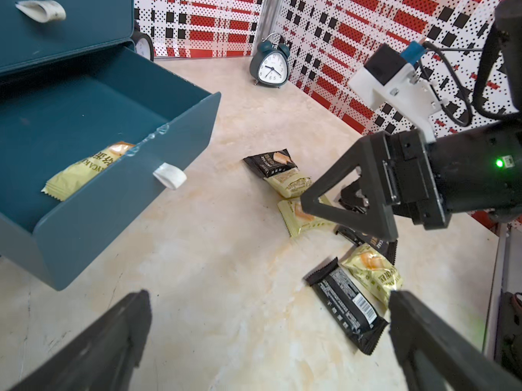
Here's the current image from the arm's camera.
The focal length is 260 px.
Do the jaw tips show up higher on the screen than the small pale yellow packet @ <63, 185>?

no

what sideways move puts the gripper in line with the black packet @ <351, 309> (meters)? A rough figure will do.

right 0.09 meters

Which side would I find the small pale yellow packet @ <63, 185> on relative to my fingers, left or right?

left

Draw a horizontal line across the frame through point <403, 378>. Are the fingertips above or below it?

above

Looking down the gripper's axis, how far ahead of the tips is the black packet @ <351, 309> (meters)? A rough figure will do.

roughly 0.12 meters

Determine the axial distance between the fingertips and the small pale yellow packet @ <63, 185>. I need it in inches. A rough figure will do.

roughly 4 inches

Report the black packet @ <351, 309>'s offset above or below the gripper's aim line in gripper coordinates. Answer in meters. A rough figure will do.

down 0.17 meters

